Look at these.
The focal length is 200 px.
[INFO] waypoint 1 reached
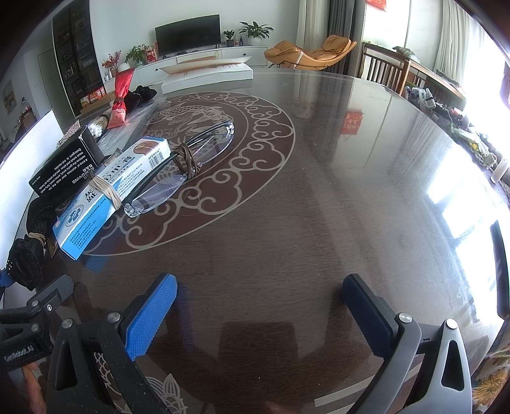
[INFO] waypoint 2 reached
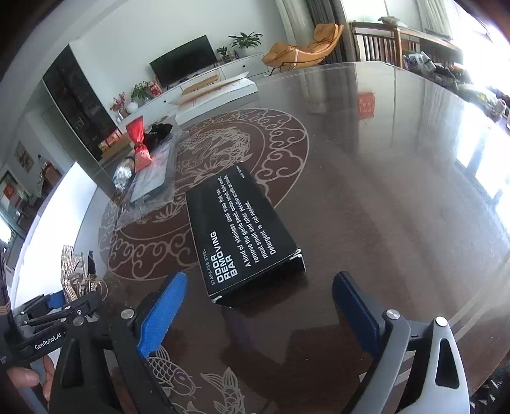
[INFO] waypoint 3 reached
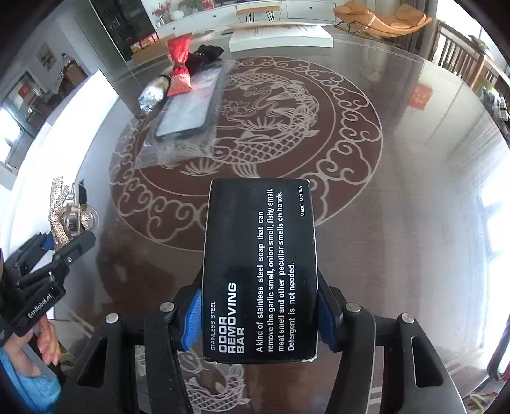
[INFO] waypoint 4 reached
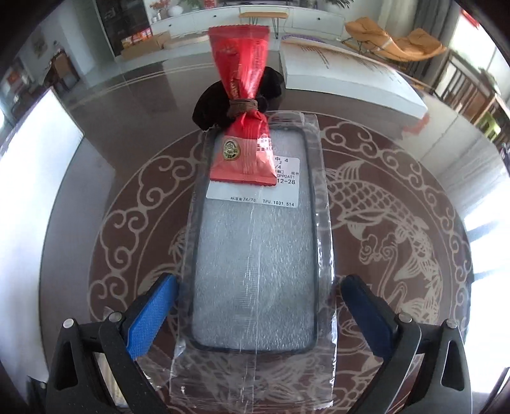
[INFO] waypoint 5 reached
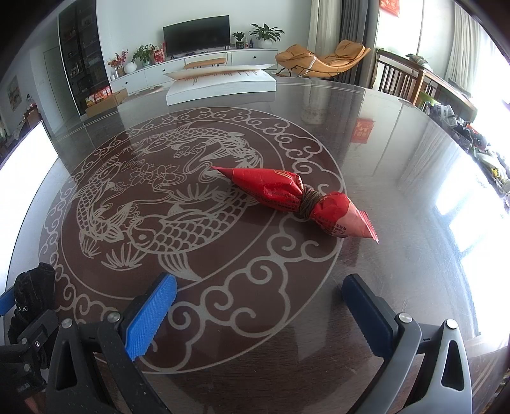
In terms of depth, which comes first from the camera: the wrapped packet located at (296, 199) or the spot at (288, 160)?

The wrapped packet located at (296, 199)

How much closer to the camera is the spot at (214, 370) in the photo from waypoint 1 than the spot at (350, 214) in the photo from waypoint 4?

4.7 centimetres

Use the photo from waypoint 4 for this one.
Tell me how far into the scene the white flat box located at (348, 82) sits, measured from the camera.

17.1 centimetres

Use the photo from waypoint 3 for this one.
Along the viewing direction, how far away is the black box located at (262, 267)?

9.6 centimetres

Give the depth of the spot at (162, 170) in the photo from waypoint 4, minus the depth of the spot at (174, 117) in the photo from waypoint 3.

-6.4 centimetres

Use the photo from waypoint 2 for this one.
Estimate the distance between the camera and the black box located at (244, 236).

12.1 centimetres

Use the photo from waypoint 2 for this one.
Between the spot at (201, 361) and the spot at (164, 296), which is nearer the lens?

The spot at (164, 296)

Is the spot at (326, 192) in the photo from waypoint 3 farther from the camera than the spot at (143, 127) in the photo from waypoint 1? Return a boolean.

False

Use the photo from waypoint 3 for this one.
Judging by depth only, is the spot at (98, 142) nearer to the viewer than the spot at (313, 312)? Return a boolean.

False

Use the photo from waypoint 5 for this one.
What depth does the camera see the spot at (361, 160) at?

19.3 centimetres

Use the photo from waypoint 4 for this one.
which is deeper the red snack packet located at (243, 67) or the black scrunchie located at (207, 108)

The black scrunchie

